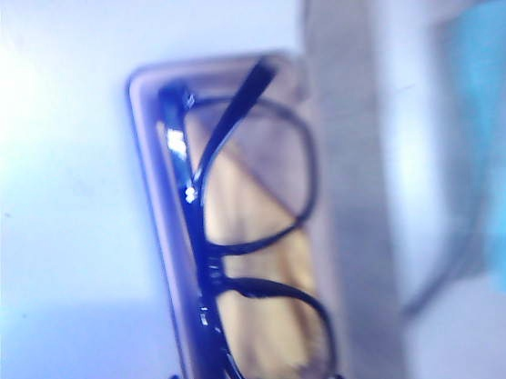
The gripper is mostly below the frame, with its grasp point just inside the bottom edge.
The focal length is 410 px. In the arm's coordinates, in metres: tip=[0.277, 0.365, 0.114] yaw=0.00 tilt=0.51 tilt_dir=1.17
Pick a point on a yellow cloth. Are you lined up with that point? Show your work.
Yellow cloth: at (267, 303)
Where the gripper would land: (237, 288)
Gap right in the image: about 0.013 m
Gap up in the image: about -0.007 m
Image right, in the arm's axes = (cos(yaw), sin(yaw)) = (cos(0.00), sin(0.00)) = (1.000, 0.000)
Image up, in the arm's axes = (-sin(yaw), cos(yaw)) = (0.000, 1.000)
Move = gap right * image right + gap up * image up = 0.013 * (1.000, 0.000) + (-0.007) * (0.000, 1.000) = (0.013, -0.007) m
Goal = tip + move = (0.277, 0.365) + (0.013, -0.007) = (0.290, 0.358) m
Distance to move = sqrt(0.013^2 + (-0.007)^2) = 0.015 m
Lined up (within 0.02 m)? 0.015 < 0.02, so yes
